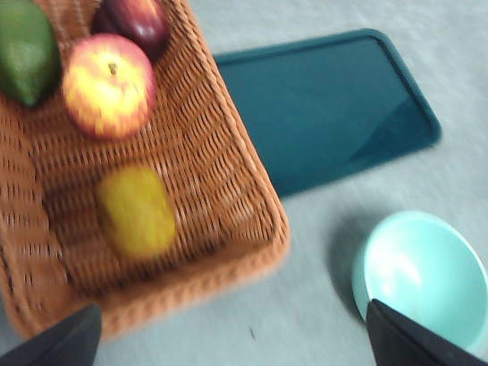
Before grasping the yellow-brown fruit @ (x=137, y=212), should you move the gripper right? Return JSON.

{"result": false}

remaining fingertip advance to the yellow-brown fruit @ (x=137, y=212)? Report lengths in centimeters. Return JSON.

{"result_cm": 16.4}

